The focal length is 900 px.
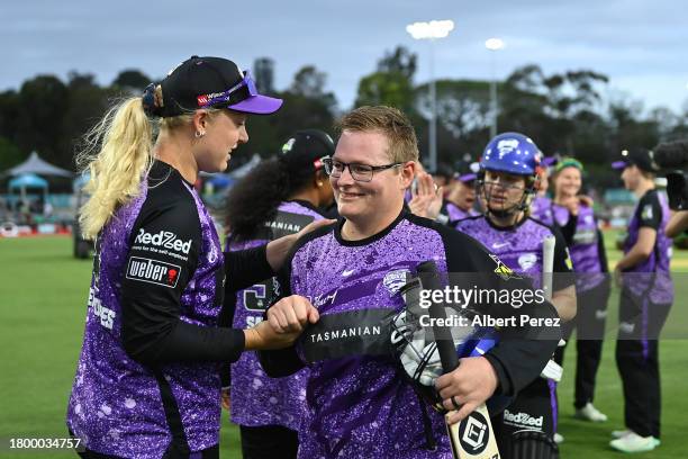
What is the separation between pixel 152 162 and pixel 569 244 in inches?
257

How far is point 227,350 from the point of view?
2992 millimetres

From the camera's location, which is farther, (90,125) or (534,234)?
(534,234)

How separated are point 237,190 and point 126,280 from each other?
7.96 ft

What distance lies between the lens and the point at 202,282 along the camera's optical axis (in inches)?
123

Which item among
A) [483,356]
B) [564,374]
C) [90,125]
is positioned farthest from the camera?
[564,374]

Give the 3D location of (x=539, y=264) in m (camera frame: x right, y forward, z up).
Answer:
(1.19, 5.46, -0.22)

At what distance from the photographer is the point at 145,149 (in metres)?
3.18

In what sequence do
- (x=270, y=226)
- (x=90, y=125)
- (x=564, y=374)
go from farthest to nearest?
(x=564, y=374), (x=270, y=226), (x=90, y=125)

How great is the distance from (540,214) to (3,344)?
7.38 metres

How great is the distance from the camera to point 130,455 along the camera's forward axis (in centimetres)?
303

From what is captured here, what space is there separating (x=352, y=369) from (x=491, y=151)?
3.18m

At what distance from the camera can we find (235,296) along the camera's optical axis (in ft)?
16.4

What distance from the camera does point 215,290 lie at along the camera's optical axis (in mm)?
3184

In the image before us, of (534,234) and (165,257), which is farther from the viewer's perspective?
(534,234)

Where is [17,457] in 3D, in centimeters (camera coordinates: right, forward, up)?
(-252, 692, -175)

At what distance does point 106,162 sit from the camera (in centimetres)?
318

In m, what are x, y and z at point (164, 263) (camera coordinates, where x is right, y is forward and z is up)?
(-0.58, 2.92, -0.11)

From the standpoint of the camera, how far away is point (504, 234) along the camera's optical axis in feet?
18.6

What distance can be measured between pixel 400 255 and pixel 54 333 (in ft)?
35.8

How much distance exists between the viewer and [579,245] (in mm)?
9117

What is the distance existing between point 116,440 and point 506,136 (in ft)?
12.2

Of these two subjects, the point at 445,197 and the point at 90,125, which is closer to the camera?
the point at 90,125
